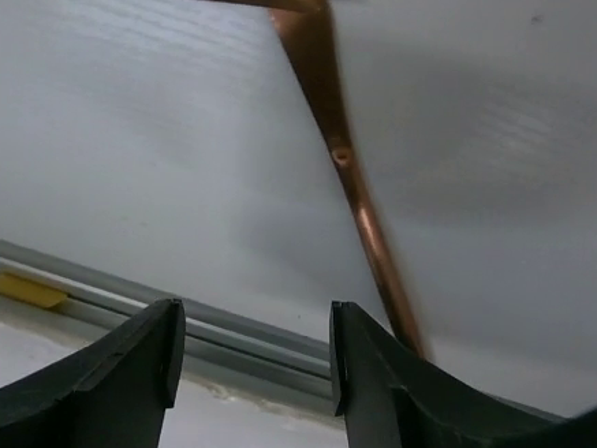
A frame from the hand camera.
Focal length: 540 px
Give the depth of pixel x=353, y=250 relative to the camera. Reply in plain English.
From where the picture was taken, pixel x=353, y=250 is about 181 mm away.

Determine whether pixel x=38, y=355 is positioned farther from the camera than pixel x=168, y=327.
yes

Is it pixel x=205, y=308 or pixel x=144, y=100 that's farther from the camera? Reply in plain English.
Of pixel x=205, y=308 and pixel x=144, y=100, the more remote from the camera is pixel x=205, y=308.

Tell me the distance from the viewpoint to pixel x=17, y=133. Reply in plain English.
From where the picture was taken, pixel x=17, y=133 is about 176 mm away.

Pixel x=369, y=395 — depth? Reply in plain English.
In camera coordinates, pixel x=369, y=395 has a depth of 98 mm.

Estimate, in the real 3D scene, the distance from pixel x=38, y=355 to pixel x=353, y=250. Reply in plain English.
Straight-line distance, pixel x=38, y=355 to pixel x=353, y=250: 169 mm.

